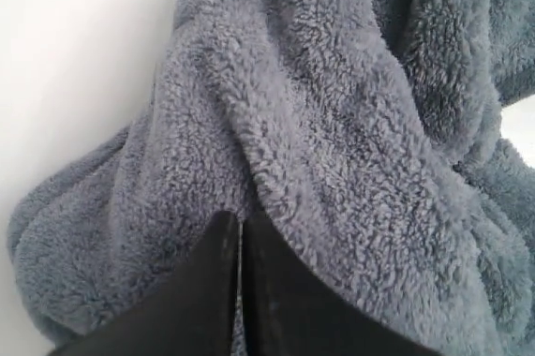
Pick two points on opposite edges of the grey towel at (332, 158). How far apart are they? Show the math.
Real size ~ 20.4 cm
Opposite edges: (83, 158), (519, 158)
Apparent size = 519 - 83 = 436 px
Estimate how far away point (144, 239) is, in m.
0.154
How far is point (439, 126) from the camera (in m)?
0.189
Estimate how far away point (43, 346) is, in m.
0.231
